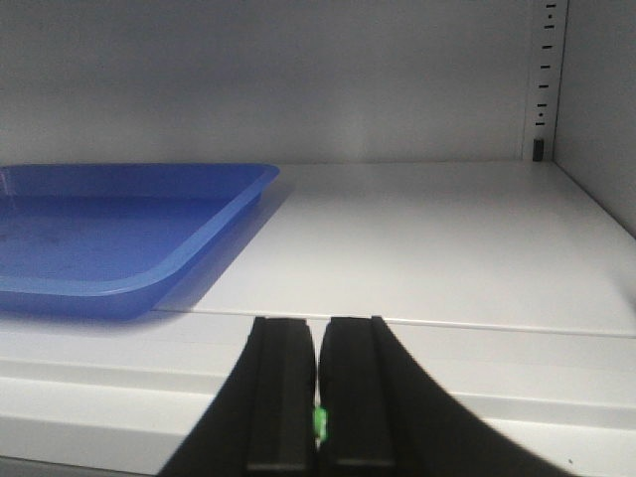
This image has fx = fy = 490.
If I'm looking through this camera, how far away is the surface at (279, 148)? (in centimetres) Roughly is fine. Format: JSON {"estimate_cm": 62}
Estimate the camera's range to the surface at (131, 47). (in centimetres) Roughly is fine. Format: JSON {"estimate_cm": 61}
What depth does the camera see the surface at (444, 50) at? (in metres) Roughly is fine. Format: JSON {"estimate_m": 0.55}
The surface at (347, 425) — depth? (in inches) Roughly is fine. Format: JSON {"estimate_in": 3}
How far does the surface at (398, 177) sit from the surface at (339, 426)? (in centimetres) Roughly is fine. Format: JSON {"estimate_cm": 46}
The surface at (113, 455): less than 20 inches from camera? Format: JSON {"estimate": true}
